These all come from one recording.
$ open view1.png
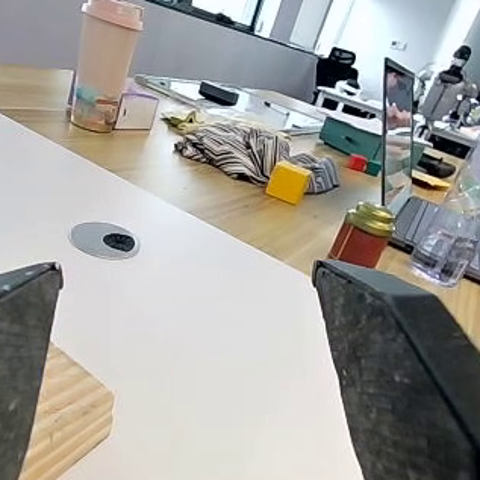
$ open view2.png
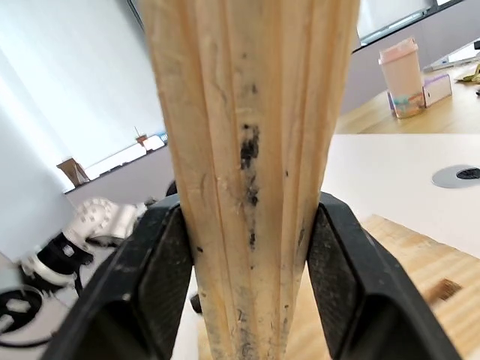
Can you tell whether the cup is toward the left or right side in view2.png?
Right
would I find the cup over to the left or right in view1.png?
Left
